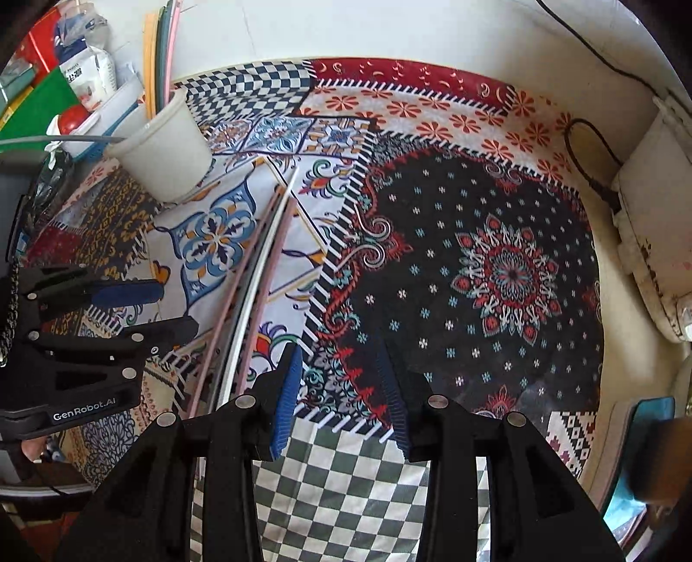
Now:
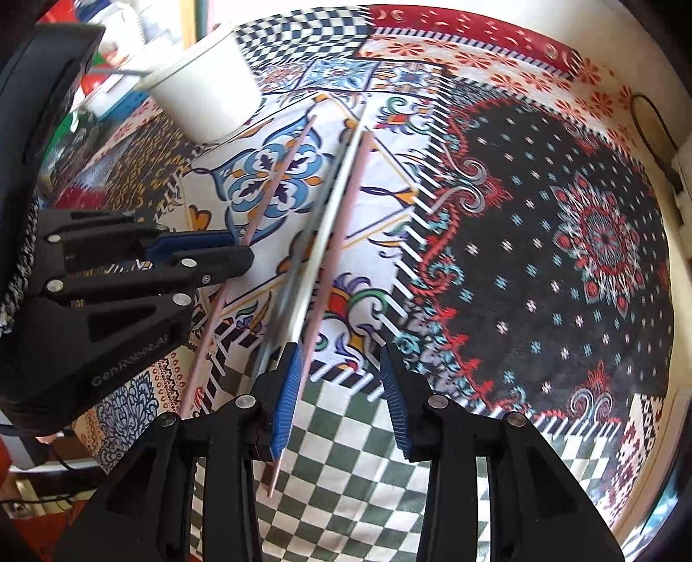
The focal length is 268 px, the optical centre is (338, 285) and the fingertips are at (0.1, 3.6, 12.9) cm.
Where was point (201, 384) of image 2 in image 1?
[167, 406]
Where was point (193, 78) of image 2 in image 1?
[153, 149]
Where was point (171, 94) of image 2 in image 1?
[135, 162]
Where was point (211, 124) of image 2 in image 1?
[169, 187]
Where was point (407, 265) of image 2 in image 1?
[314, 315]
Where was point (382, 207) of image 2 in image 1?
[297, 268]
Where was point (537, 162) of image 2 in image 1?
[446, 211]
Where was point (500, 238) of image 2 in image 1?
[397, 287]
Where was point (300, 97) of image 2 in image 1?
[242, 160]
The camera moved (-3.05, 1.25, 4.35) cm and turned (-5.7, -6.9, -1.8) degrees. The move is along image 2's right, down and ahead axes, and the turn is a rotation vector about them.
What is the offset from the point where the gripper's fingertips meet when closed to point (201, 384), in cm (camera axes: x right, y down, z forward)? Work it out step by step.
Match in image 1: (167, 406)
Lens distortion: too large to triangulate
Depth ≈ 13.9 cm
Right of the camera ≈ -8.3 cm
Down from the camera ≈ 6.0 cm
Offset = (right, down, depth) − fingertips = (-8.3, 6.0, 13.9) − (0.1, 3.6, 12.9) = (-8.4, 2.4, 1.0) cm
Between the fingers? no
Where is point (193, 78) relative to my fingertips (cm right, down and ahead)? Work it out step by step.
Match in image 1: (153, 149)
Lens distortion: too large to triangulate
Depth ≈ 12.8 cm
Right of the camera ≈ -10.5 cm
Down from the camera ≈ -15.1 cm
Offset = (right, down, depth) − fingertips = (-10.5, -15.1, 12.8) − (0.1, 3.6, 12.9) = (-10.6, -18.7, -0.1) cm
Between the fingers? no
